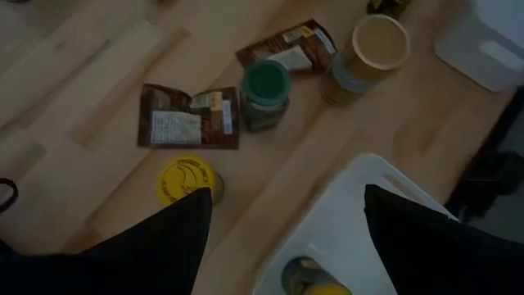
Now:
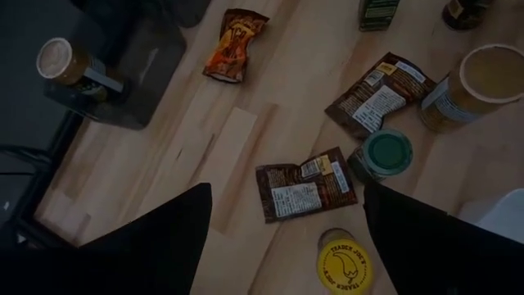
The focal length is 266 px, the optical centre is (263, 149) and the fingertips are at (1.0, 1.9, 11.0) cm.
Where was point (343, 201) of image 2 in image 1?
[223, 143]
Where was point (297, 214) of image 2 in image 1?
[173, 144]
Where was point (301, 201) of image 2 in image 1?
[181, 131]
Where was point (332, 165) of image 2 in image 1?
[224, 103]
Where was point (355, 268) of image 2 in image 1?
[195, 184]
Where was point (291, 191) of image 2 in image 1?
[173, 118]
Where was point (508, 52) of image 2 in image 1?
[392, 25]
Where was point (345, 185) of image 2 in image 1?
[229, 126]
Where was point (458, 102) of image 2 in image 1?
[348, 65]
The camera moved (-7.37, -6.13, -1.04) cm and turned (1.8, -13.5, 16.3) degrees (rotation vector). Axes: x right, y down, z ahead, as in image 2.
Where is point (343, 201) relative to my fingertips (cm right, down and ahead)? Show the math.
Same point in image 1: (223, 143)
Lens distortion: small
With the camera's turn undone = (223, 143) rotated by (-1.8, 13.5, -16.3) degrees = (286, 154)
Parallax in x = 286 - 343 = -57 px
Pixels from centre = 286 - 263 = 23 px
Depth = (focal length * move right - pixels from centre * move ahead) / parallax = (266 * (-7.37) - 23 * (-1.04)) / (-57) = (-1960.42 - (-23.92)) / (-57) = -1936.5 / (-57) = 34.0 cm
Right of the camera = (x - centre x) * depth / focal length = (343 - 263) * 34.0 / 266 = 10.2 cm
Down from the camera = (y - centre y) * depth / focal length = (201 - 149) * 34.0 / 266 = 6.6 cm
From the fingertips = (right, down, depth) - fingertips = (10.2, 6.6, 34.0) - (1.0, 1.9, 11.0) = (9.2, 4.7, 23.0) cm
Between the fingers? no
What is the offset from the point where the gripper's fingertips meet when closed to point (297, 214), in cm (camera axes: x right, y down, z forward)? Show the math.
Same point in image 1: (173, 144)
Lens distortion: small
With the camera's turn undone = (173, 144) rotated by (-1.8, 13.5, -16.3) degrees = (241, 168)
Parallax in x = 241 - 297 = -56 px
Pixels from centre = 241 - 263 = -22 px
Depth = (focal length * move right - pixels from centre * move ahead) / parallax = (266 * (-7.37) - (-22) * (-1.04)) / (-56) = (-1960.42 - 22.88) / (-56) = -1983.3 / (-56) = 35.4 cm
Right of the camera = (x - centre x) * depth / focal length = (297 - 263) * 35.4 / 266 = 4.5 cm
Down from the camera = (y - centre y) * depth / focal length = (214 - 149) * 35.4 / 266 = 8.7 cm
From the fingertips = (right, down, depth) - fingertips = (4.5, 8.7, 35.4) - (1.0, 1.9, 11.0) = (3.5, 6.8, 24.4) cm
Between the fingers? no
